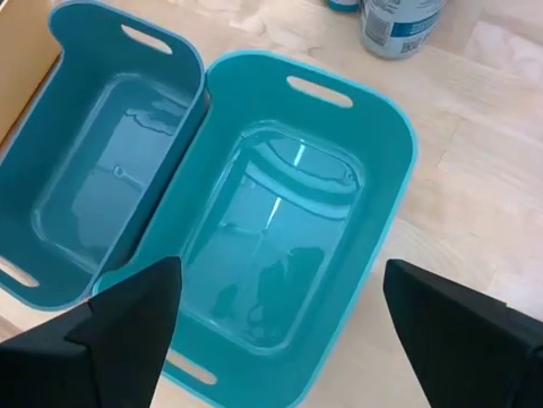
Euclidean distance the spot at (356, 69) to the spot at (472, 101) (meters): 0.093
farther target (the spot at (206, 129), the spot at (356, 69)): spot at (356, 69)
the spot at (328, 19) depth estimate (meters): 0.323
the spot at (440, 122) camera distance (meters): 0.296
